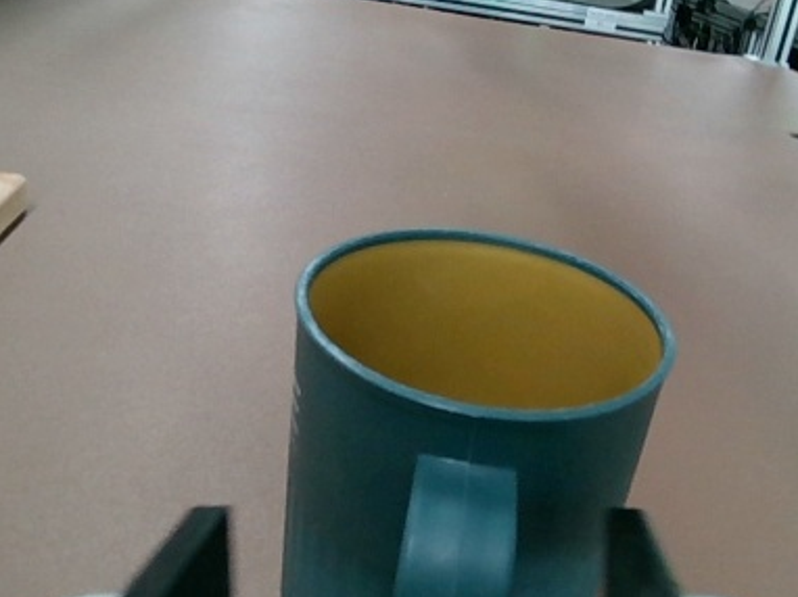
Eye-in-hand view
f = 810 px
Q1. If you slide a sheet of paper down over the printed photo from its top edge, which of the handle at 456,550 or the teal cup at 479,372 gets hidden first?
A1. the teal cup

Q2. Reading the picture as a north-up map, is the handle at 456,550 further south than the teal cup at 479,372?
A2. yes

Q3. If I tell someone to run a cable straight from the camera to one object, which needs less cable, the teal cup at 479,372 or the handle at 456,550?
A3. the handle

